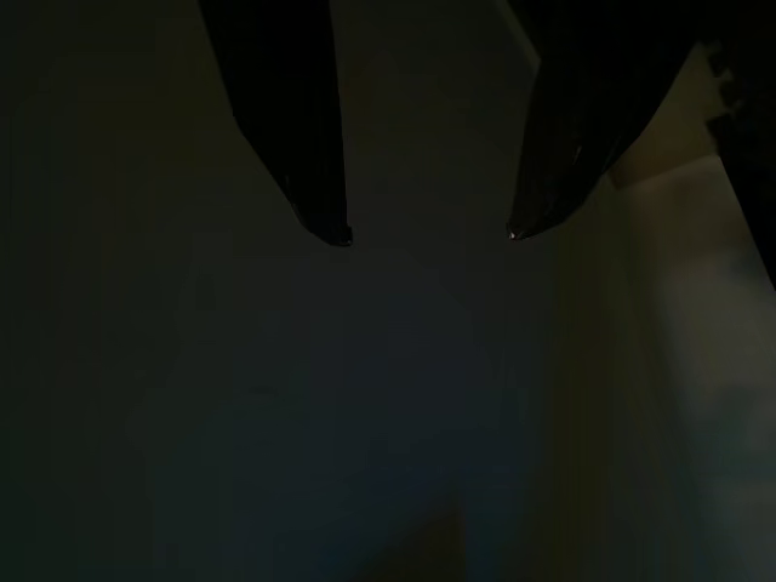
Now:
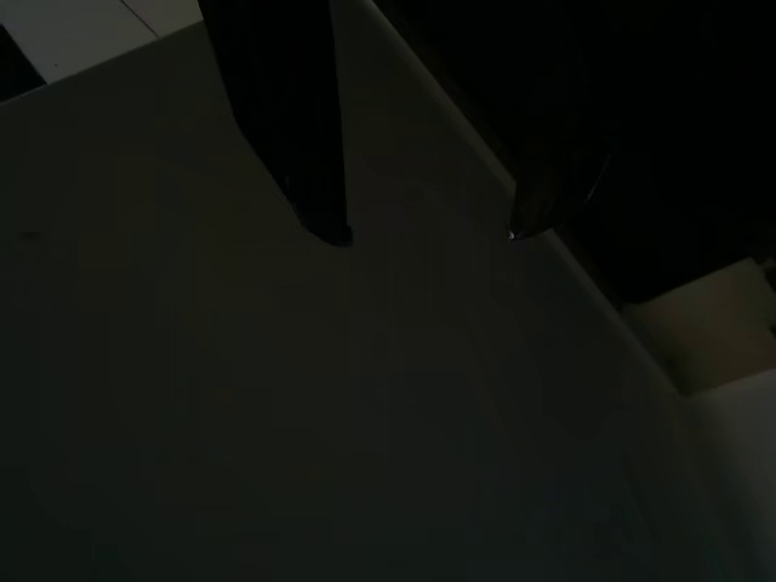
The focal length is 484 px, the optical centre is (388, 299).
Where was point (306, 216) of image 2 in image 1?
on the gripper
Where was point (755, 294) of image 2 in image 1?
[690, 77]
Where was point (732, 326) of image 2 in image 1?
[664, 114]
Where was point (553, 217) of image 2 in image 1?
on the gripper
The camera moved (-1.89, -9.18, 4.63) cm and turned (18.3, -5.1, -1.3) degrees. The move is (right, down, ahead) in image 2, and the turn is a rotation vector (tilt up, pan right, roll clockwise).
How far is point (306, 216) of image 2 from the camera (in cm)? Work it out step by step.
In image 1: it moves with the camera, so can't triangulate
Depth ≈ 8.9 cm
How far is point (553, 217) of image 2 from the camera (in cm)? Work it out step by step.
In image 1: it moves with the camera, so can't triangulate
Depth ≈ 8.7 cm
